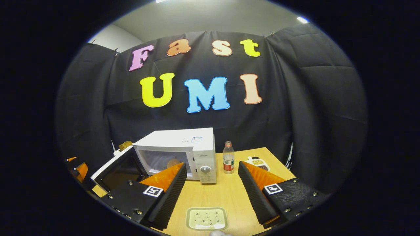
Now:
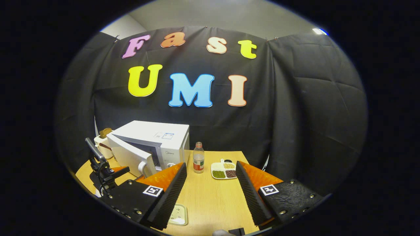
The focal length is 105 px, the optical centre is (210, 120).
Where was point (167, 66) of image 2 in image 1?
[179, 73]
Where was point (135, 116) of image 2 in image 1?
[154, 127]
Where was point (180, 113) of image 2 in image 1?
[200, 119]
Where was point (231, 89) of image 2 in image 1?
[245, 88]
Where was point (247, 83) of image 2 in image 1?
[258, 80]
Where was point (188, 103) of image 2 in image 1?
[206, 108]
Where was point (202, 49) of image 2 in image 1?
[209, 53]
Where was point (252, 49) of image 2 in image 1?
[255, 47]
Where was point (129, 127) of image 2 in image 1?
[152, 136]
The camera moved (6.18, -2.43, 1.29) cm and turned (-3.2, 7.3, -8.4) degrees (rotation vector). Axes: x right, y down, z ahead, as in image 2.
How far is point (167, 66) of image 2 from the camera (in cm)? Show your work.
In image 1: (179, 73)
Lens distortion: too large to triangulate
Depth by eye ≈ 70.5 cm
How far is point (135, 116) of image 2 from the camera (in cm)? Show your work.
In image 1: (154, 127)
Lens distortion: too large to triangulate
Depth by eye ≈ 74.3 cm
